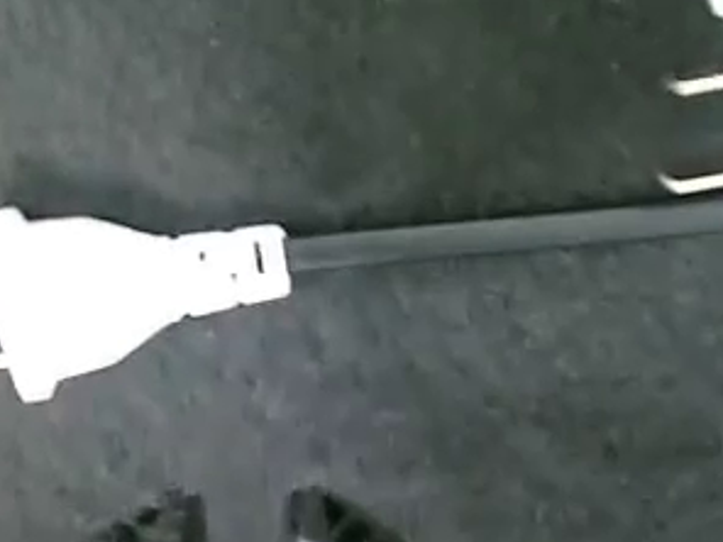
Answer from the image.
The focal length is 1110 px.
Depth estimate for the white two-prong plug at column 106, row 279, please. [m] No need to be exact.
0.15 metres.
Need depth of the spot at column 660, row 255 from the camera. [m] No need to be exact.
0.15 metres.
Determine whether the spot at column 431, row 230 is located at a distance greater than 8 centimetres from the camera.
Yes.
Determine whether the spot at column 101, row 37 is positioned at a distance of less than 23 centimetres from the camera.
Yes.
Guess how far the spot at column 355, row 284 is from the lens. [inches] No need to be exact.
6 inches.
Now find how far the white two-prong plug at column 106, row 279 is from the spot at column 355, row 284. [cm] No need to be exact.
3 centimetres.
